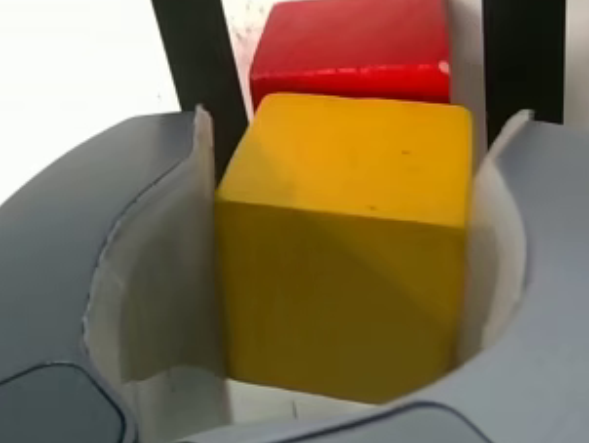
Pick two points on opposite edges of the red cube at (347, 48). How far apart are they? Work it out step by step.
Real span ≈ 4.1 cm
Edges: (255, 51), (453, 45)
Span in the image = √((453 - 255)² + (51 - 45)²) = 198 px
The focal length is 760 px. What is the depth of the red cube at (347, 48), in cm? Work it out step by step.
Depth = focal length × real span / span in the image = 760 × 4.1 / 198 = 15.7 cm
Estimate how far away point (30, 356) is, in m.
0.076
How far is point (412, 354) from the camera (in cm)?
12.3
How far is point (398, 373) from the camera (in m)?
0.126
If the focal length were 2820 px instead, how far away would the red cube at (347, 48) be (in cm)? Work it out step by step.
Depth = focal length × real span / span in the image = 2820 × 4.1 / 198 = 58.4 cm
